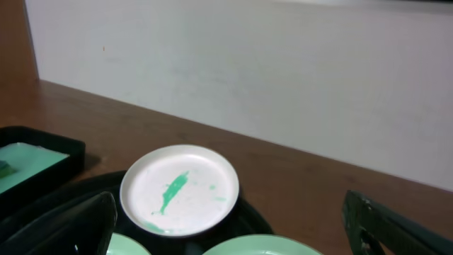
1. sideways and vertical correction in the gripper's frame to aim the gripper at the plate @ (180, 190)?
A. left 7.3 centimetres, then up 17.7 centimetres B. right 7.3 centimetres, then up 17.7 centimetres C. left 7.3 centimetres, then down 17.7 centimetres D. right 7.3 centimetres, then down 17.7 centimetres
C
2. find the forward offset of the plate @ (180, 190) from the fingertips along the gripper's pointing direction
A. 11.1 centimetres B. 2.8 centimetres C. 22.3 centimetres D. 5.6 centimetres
C
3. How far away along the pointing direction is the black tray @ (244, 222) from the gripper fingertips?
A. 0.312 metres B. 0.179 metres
B
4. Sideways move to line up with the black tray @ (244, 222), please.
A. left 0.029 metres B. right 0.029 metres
B
